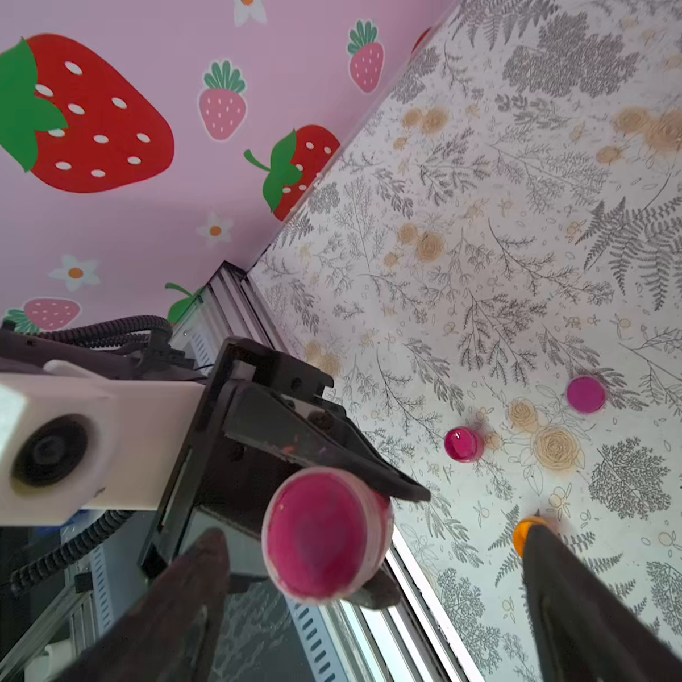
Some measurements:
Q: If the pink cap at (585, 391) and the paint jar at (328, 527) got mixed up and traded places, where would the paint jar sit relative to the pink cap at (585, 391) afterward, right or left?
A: right
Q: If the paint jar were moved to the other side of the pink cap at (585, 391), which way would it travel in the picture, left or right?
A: right
